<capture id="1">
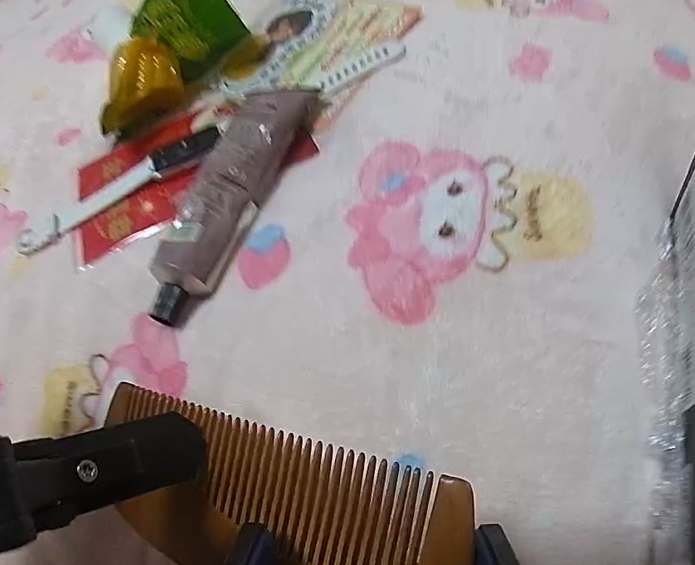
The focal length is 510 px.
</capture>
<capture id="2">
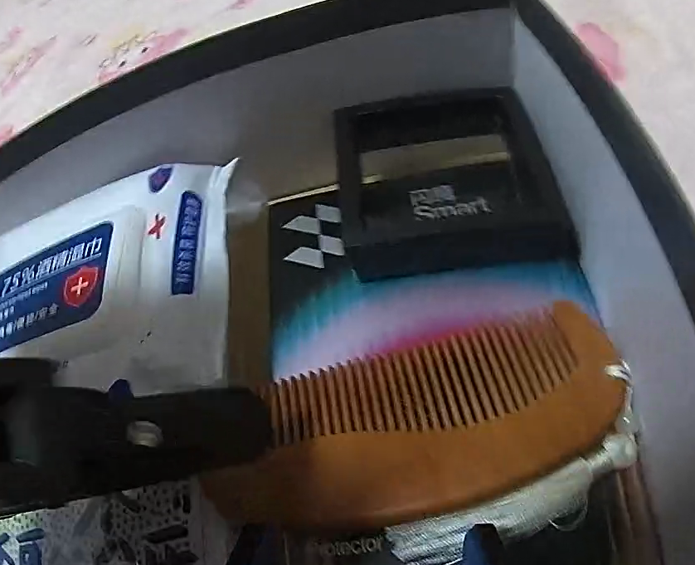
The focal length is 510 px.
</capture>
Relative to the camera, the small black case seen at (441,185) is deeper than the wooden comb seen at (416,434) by 4.7 cm.
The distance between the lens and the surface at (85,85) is 35.8 cm.
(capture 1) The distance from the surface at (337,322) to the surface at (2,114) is 38.4 cm.
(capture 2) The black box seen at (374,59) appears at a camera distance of 16.8 cm.
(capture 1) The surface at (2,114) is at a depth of 36.0 cm.
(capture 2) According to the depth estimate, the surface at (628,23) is 21.7 cm from the camera.
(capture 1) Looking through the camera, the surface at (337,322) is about 19.1 cm away.
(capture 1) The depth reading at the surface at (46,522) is 8.6 cm.
